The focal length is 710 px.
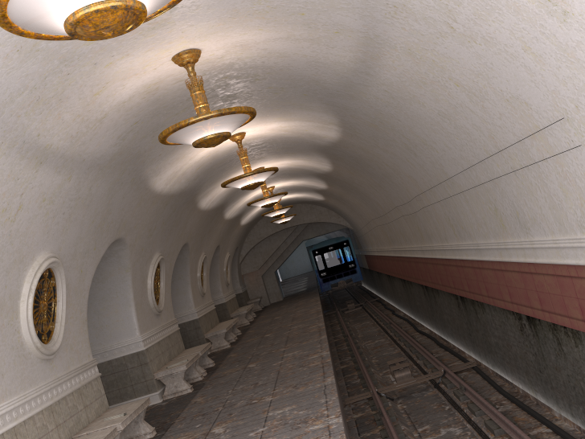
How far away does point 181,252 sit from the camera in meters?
17.9

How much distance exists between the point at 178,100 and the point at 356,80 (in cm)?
214

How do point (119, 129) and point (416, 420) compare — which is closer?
point (119, 129)

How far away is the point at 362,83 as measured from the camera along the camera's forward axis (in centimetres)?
825

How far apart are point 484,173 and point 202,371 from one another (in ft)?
27.1

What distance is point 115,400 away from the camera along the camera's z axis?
12.5m

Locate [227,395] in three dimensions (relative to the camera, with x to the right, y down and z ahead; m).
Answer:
(-1.02, 2.76, 11.09)

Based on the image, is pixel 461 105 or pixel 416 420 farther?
pixel 416 420

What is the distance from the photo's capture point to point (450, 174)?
9427mm

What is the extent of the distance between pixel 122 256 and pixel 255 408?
4010 millimetres

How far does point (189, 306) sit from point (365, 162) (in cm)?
720

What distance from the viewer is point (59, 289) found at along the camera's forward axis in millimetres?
8688

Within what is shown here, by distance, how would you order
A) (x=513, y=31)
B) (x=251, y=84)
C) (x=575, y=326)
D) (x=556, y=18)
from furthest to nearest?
(x=251, y=84), (x=575, y=326), (x=513, y=31), (x=556, y=18)

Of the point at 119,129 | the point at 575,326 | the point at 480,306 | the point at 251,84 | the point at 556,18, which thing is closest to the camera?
the point at 556,18

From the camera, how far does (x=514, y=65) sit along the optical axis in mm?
5341

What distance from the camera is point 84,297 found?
9849 mm

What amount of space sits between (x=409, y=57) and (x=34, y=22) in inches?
158

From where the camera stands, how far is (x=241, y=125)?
7.22 metres

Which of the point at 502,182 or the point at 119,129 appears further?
the point at 119,129

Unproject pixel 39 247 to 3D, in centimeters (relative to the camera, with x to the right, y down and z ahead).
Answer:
(-284, 31, 799)

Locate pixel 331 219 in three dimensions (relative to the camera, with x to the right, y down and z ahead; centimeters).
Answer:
(170, 3, 3113)

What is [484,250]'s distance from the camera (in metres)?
9.61

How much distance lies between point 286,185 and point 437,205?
11084 mm
